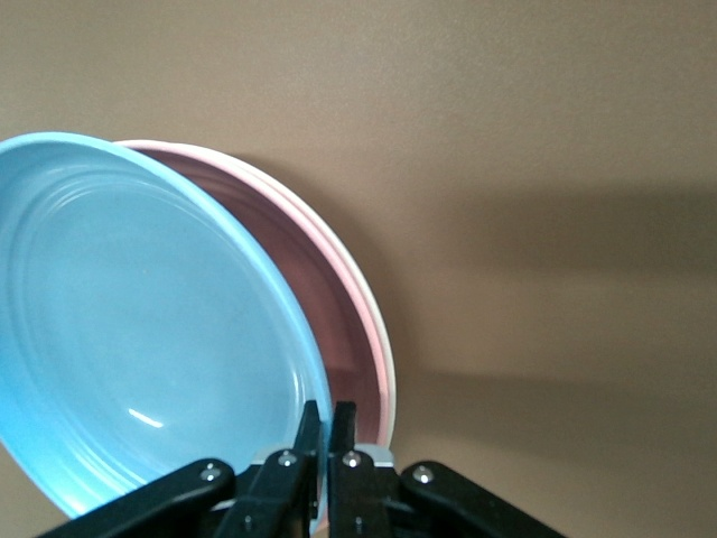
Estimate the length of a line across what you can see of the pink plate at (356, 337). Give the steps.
Physical size: about 12.4 cm
Edge pixels: (191, 144), (395, 397)
Size in the image = sqrt((395 - 191)^2 + (397 - 144)^2) = 325 px
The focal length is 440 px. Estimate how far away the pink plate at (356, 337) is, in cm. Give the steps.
Depth = focal length * physical size / size in the image = 440 * 12.4 / 325 = 16.8 cm
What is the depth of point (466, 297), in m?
0.18
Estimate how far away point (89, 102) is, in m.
0.22
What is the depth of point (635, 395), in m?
0.17
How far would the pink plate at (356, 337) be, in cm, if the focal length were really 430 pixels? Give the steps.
Depth = focal length * physical size / size in the image = 430 * 12.4 / 325 = 16.4 cm
